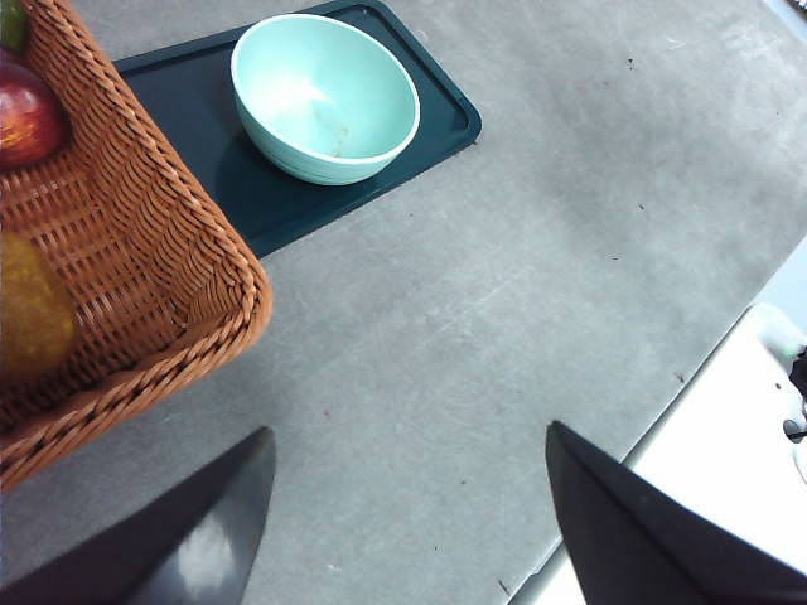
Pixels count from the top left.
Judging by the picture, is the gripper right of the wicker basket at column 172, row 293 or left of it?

right

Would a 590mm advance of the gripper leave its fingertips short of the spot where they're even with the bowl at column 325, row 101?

no

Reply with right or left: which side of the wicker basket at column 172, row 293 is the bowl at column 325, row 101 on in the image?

right

